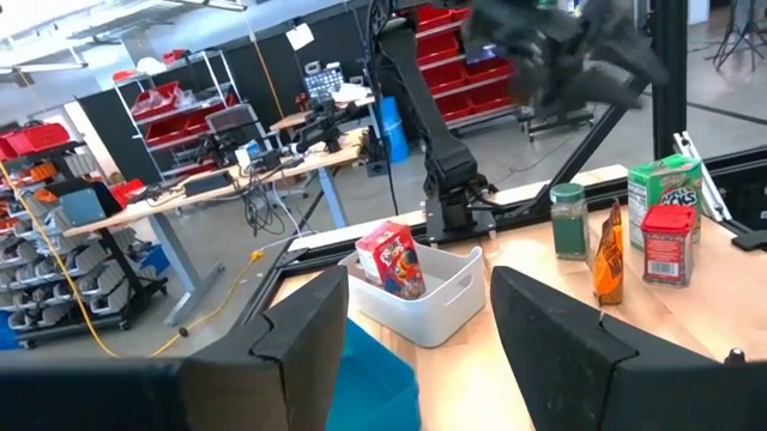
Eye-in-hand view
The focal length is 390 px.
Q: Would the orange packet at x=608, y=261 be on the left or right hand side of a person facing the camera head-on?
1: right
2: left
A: 2
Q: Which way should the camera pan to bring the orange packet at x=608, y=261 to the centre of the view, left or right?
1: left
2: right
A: 2
